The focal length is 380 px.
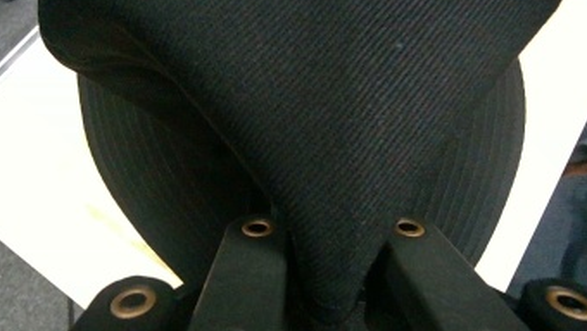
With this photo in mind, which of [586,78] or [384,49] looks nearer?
[384,49]

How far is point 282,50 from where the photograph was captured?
64 millimetres

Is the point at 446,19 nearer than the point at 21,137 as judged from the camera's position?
Yes

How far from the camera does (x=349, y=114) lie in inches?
2.55

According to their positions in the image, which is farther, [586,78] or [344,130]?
[586,78]

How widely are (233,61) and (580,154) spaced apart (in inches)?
19.72

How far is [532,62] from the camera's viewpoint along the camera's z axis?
437mm

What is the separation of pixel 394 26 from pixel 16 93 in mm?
526

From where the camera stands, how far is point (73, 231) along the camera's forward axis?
0.397 metres

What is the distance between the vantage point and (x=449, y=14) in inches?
2.55

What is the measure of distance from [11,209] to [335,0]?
18.76 inches

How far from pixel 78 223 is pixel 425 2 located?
0.433 m

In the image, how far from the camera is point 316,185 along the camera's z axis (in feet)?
0.223

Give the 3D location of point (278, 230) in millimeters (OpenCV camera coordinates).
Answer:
(-3, 14, 82)

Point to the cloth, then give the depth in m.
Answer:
[325, 123], 0.065 m

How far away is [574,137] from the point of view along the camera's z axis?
0.415 m

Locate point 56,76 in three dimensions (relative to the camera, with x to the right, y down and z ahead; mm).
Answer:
(-295, -110, 447)

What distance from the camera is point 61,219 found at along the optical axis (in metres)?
0.401
